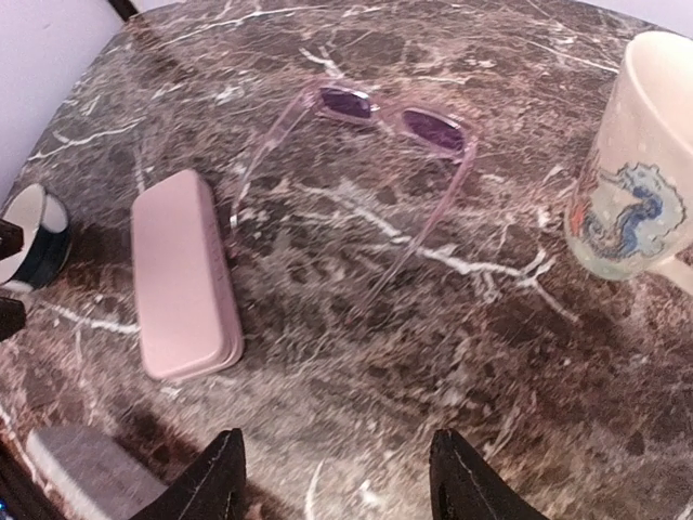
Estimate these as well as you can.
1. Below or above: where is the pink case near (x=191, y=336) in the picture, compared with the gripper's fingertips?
The pink case near (x=191, y=336) appears above the gripper's fingertips in the picture.
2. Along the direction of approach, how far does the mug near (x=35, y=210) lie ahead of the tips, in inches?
The mug near (x=35, y=210): 8.5in.
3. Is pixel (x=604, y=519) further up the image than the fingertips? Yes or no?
No.
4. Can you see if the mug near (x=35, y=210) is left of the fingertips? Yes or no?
yes
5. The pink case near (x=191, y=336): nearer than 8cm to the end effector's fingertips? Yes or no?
no
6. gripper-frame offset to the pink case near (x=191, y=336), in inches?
Move the gripper 3.8in left, 2.2in down and 4.9in forward.
